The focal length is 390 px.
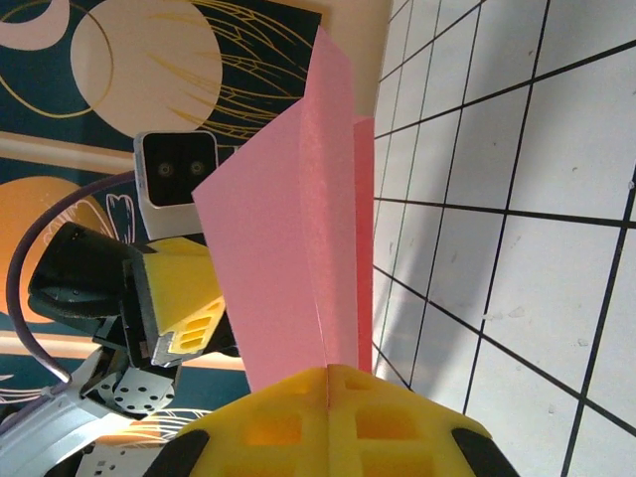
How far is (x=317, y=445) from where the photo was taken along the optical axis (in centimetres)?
5.9

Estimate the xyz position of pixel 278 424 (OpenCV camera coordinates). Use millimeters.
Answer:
(-7, 33, 71)

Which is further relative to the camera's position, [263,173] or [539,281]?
[539,281]

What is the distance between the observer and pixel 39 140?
66.2 cm

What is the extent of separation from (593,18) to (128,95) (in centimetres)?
67.6

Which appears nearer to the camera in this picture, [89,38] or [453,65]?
[453,65]

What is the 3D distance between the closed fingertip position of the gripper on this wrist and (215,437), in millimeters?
36

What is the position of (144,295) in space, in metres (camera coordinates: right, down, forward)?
(-0.076, 0.023, 0.171)

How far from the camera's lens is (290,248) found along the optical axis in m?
0.117

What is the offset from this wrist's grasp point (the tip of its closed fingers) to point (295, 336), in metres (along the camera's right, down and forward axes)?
(-0.009, -0.005, 0.030)

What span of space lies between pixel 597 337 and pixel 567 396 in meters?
0.041

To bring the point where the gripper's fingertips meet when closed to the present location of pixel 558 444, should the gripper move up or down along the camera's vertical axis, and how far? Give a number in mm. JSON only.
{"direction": "down", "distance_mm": 86}

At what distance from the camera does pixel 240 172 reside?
0.122 metres

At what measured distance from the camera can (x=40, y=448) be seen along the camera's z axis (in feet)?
1.103

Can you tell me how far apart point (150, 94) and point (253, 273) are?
2.244ft

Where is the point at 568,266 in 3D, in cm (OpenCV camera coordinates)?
(15.6, 1.5, 24.1)

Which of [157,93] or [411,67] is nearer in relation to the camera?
[411,67]

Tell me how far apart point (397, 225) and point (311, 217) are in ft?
1.389

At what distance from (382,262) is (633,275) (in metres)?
0.364

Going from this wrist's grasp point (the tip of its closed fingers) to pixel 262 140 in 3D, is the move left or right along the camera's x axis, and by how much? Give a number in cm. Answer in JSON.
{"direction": "left", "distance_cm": 1.8}

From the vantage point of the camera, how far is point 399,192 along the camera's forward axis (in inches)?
20.62

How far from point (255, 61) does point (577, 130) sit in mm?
600

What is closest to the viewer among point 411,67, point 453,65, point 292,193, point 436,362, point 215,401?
point 292,193

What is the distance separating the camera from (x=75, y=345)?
660 mm

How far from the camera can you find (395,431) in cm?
7.2

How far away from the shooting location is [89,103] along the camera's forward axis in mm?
665

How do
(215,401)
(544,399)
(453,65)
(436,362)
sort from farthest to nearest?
(215,401)
(453,65)
(436,362)
(544,399)
